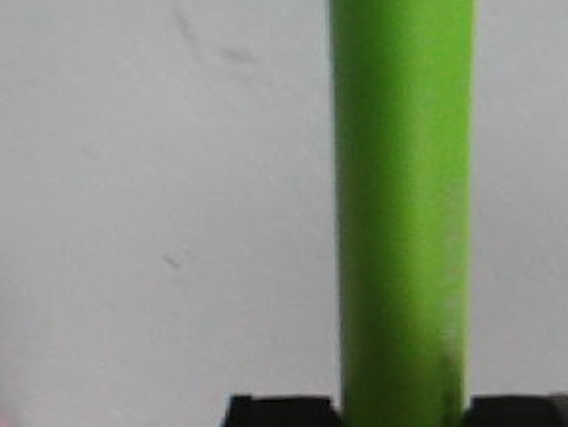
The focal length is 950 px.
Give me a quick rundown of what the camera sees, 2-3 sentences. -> A smooth green cylindrical object runs vertically from the top of the frame to the bottom, right of center. Behind it is a plain light grey surface with a few dark smudges. Two black pieces, likely the gripper's fingertips, show at the bottom edge on either side of it.
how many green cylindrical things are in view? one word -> One
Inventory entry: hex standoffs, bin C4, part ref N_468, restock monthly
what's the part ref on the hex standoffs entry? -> N_468
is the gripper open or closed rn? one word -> Open
Tell me which of point (299, 191) and point (359, 100) sits nearer to the lens. -> Point (359, 100)
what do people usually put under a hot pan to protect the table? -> A trivet or pot holder
distance from the green highlighter near (401, 293) to point (359, 100)? -> About 20 mm
Is the green highlighter near (401, 293) or is point (156, 122) the farther one from the camera? -> Point (156, 122)
